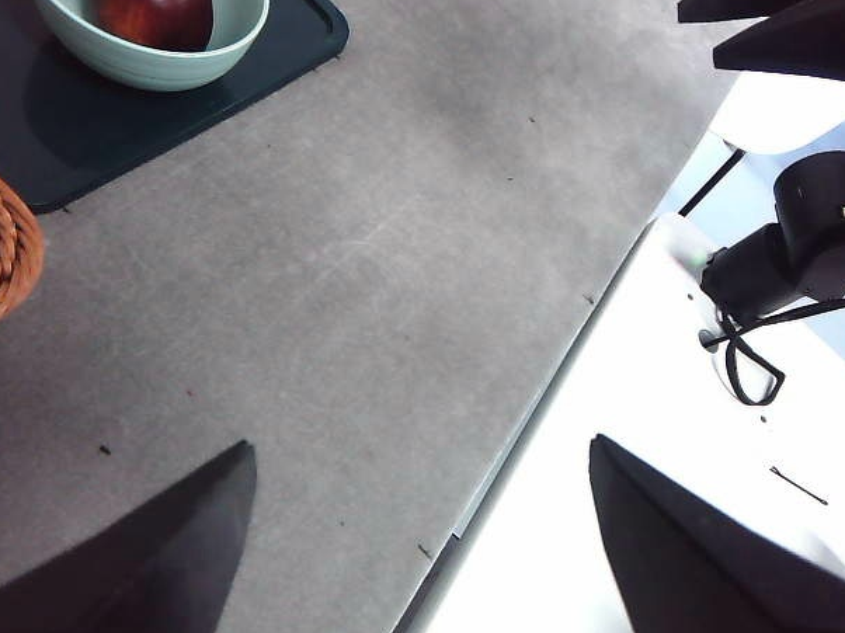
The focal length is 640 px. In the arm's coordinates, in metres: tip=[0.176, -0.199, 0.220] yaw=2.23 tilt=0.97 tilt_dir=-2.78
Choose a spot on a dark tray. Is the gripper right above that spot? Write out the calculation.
Dark tray: at (59, 129)
Where the gripper would land: (252, 595)
Error right in the picture ~ -0.130 m
Error up in the picture ~ 0.212 m
Picture right, in the arm's axes = (cos(yaw), sin(yaw)) = (cos(2.23), sin(2.23)) = (-0.612, 0.790)
Picture up, in the arm's axes = (-sin(yaw), cos(yaw)) = (-0.790, -0.612)
Move = error right * picture right + error up * picture up = -0.130 * (-0.612, 0.790) + 0.212 * (-0.790, -0.612) = (-0.088, -0.232) m
Goal = tip + move = (0.176, -0.199) + (-0.088, -0.232) = (0.088, -0.431) m
Distance to move = sqrt((-0.088)**2 + (-0.232)**2) = 0.248 m
Lined up (within 0.02 m)? 0.248 >= 0.02, so no
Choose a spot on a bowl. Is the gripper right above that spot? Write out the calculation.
Bowl: at (209, 63)
Where the gripper would land: (252, 595)
Error right in the picture ~ -0.066 m
Error up in the picture ~ 0.245 m
Picture right, in the arm's axes = (cos(yaw), sin(yaw)) = (cos(2.23), sin(2.23)) = (-0.612, 0.790)
Picture up, in the arm's axes = (-sin(yaw), cos(yaw)) = (-0.790, -0.612)
Move = error right * picture right + error up * picture up = -0.066 * (-0.612, 0.790) + 0.245 * (-0.790, -0.612) = (-0.153, -0.202) m
Goal = tip + move = (0.176, -0.199) + (-0.153, -0.202) = (0.023, -0.401) m
Distance to move = sqrt((-0.153)**2 + (-0.202)**2) = 0.253 m
Lined up (within 0.02 m)? 0.253 >= 0.02, so no
